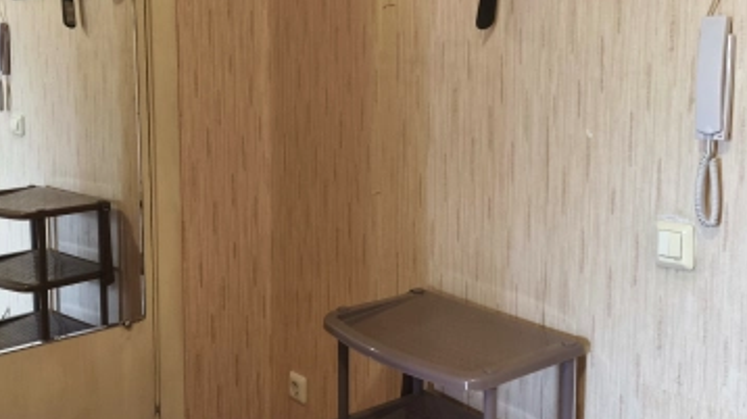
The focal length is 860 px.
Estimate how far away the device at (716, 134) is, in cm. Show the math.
Edges: (717, 15), (708, 228)
Actual size ≈ 34.1 cm
Size in pixels = √((717 - 708)² + (228 - 15)²) = 213 px
Distance = focal length · actual size / size in pixels = 860 · 34.1 / 213 = 137.7 cm
